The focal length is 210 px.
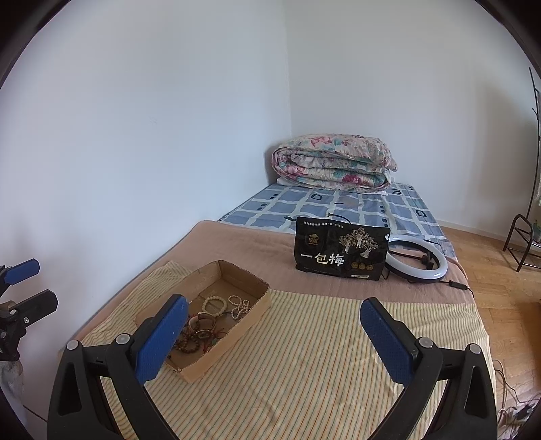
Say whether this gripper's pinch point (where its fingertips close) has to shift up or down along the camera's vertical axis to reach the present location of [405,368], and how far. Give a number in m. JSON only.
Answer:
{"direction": "down", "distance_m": 0.016}

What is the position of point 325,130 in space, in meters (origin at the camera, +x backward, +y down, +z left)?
(-1.452, -0.823, -0.422)

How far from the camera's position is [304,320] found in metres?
0.404

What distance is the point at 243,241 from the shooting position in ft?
2.255

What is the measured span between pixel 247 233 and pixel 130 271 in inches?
16.64

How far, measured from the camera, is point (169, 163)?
1.980 feet

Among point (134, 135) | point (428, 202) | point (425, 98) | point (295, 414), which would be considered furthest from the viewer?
point (428, 202)

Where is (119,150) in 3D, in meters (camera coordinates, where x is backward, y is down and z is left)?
(-0.420, -0.232, 0.416)

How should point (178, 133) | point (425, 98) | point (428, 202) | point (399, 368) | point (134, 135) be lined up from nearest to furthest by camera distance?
point (399, 368)
point (134, 135)
point (178, 133)
point (425, 98)
point (428, 202)

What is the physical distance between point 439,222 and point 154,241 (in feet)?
6.569

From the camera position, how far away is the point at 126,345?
0.061m

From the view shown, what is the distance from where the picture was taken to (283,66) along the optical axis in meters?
1.200

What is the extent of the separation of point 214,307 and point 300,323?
0.191m

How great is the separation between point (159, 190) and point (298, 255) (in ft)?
1.567

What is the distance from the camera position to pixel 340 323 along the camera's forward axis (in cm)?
38.7

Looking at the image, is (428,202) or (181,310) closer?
(181,310)

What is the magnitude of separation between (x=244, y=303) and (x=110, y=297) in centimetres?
41.5

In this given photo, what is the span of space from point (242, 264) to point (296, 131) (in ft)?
4.458

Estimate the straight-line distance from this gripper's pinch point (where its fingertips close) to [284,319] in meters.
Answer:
0.316

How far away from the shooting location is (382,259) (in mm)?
452

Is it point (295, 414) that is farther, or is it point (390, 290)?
point (390, 290)

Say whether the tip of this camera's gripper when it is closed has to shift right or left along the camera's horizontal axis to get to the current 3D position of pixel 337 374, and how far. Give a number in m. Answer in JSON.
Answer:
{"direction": "right", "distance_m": 0.112}

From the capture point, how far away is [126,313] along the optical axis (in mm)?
406

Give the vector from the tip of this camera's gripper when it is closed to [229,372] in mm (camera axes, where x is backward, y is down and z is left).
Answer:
(-176, 205, 76)

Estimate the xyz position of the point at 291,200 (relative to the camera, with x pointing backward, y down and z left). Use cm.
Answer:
(-104.8, -17.7, -9.9)

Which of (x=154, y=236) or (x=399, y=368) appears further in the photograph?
(x=154, y=236)

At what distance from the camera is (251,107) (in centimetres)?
96.6
